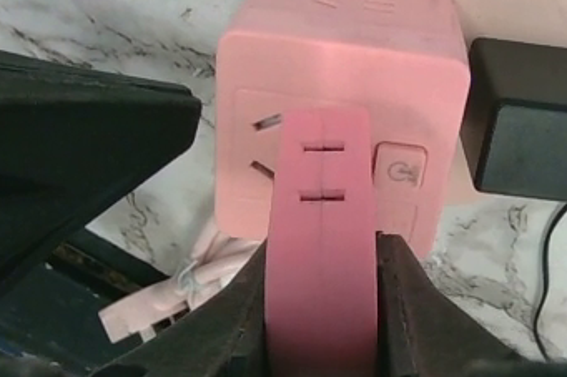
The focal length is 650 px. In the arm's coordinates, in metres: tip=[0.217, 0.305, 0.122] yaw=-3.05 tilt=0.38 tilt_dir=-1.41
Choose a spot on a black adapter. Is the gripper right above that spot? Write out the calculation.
Black adapter: pixel (566, 125)
Going straight down, the gripper lands at: (343, 247)
Offset right in the image ≈ 0.057 m
Offset up in the image ≈ 0.015 m
Image right, in the arm's axes = (cos(yaw), sin(yaw)) = (cos(-3.05), sin(-3.05)) = (-0.996, -0.091)
Image up, in the arm's axes = (-sin(yaw), cos(yaw)) = (0.091, -0.996)
Move = offset right × image right + offset up × image up = 0.057 × (-0.996, -0.091) + 0.015 × (0.091, -0.996) = (-0.055, -0.020) m
New position = tip + move = (0.217, 0.305) + (-0.055, -0.020) = (0.162, 0.285) m
Length of the move = √((-0.055)² + (-0.020)²) = 0.059 m
Lined up (within 0.02 m)? 0.059 ≥ 0.02, so no
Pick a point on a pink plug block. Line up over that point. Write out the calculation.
Pink plug block: pixel (321, 294)
Going straight down, the gripper lands at: (343, 247)
Offset right in the image ≈ 0.000 m
Offset up in the image ≈ 0.021 m, ignoring height (the point only appears below the landing spot because of the viewpoint)
Image right, in the arm's axes = (cos(yaw), sin(yaw)) = (cos(-3.05), sin(-3.05)) = (-0.996, -0.091)
Image up, in the arm's axes = (-sin(yaw), cos(yaw)) = (0.091, -0.996)
Move = offset right × image right + offset up × image up = 0.000 × (-0.996, -0.091) + 0.021 × (0.091, -0.996) = (0.002, -0.021) m
New position = tip + move = (0.217, 0.305) + (0.002, -0.021) = (0.219, 0.284) m
Length of the move = √(0.002² + (-0.021)²) = 0.021 m
Lined up before the move (within 0.02 m)? 0.021 ≥ 0.02, so no
